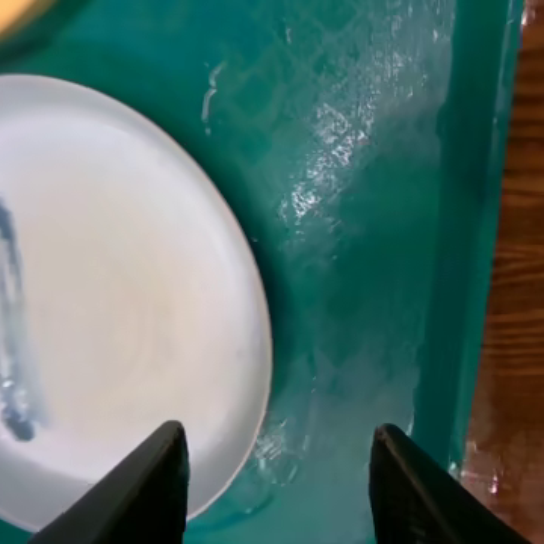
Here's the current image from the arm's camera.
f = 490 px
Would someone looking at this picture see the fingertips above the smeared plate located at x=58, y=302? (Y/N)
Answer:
N.
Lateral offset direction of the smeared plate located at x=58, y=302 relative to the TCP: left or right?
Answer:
Left, judging by the image.
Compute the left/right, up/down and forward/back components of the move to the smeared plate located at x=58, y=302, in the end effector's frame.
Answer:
Move 3.6 in to the left, 1.0 in down and 4.3 in forward.
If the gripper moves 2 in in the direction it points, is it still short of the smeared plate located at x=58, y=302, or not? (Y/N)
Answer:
Y
